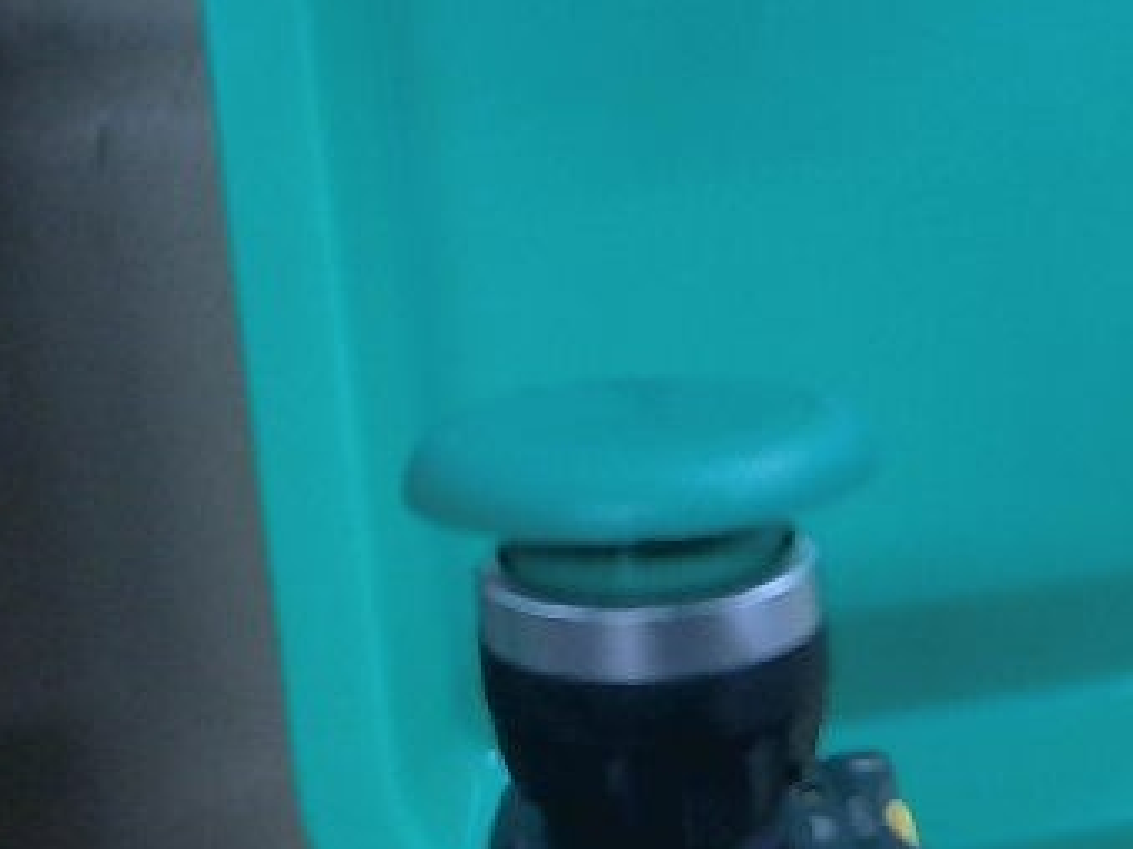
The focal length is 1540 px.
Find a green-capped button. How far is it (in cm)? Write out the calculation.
Position in the image: (603, 462)
Endpoints: (412, 464), (870, 464)
Size in the image = 870 − 412 = 458 px
Physical size ≈ 4.3 cm
Depth = focal length × physical size ÷ size in the image = 1540 × 4.3 ÷ 458 = 14.5 cm
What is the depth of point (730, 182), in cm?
24.2
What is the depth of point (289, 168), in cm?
20.9
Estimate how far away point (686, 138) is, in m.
0.241
